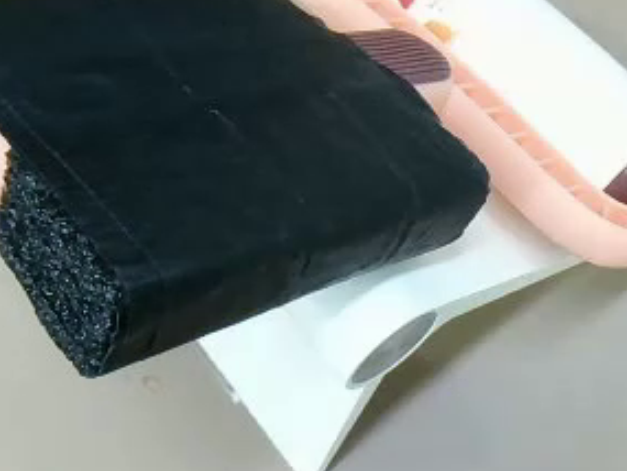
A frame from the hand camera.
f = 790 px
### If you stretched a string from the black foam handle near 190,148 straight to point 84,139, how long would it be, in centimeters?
Around 1.6cm, point to point.

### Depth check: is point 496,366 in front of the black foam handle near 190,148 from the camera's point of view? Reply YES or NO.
NO

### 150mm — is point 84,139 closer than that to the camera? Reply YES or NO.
YES

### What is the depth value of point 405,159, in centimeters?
13.7cm, roughly.

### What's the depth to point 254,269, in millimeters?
Maybe 111mm.

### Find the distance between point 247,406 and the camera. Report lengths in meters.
0.253m from the camera.

